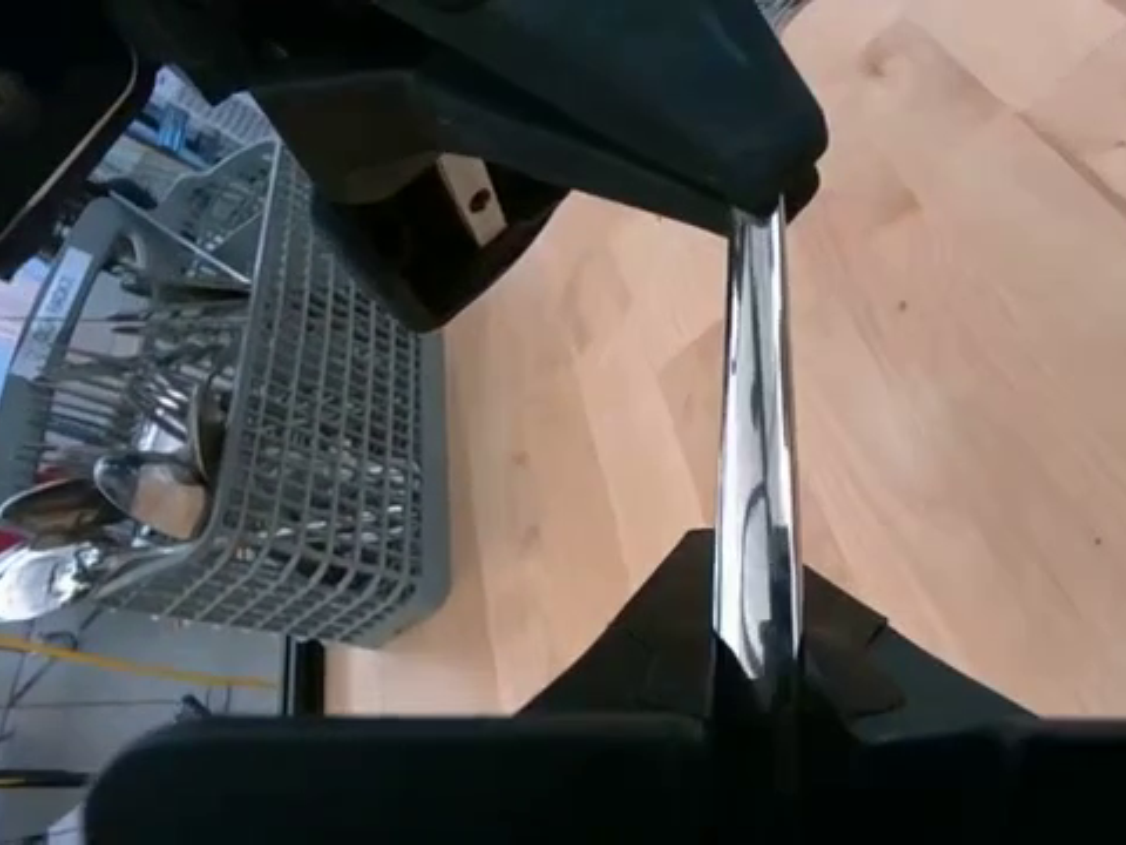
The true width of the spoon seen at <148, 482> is 0.031 metres.
